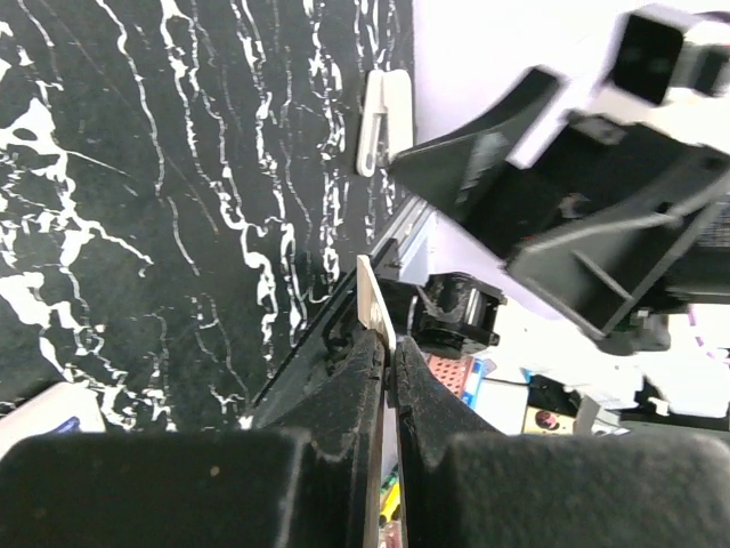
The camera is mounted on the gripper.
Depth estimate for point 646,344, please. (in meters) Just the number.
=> 0.353
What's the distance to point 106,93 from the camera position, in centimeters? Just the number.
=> 23.5
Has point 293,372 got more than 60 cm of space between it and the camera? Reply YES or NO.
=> NO
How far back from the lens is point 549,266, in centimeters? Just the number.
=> 19.3
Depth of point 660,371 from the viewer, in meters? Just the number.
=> 0.440
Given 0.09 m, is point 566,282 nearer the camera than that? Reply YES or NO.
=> NO
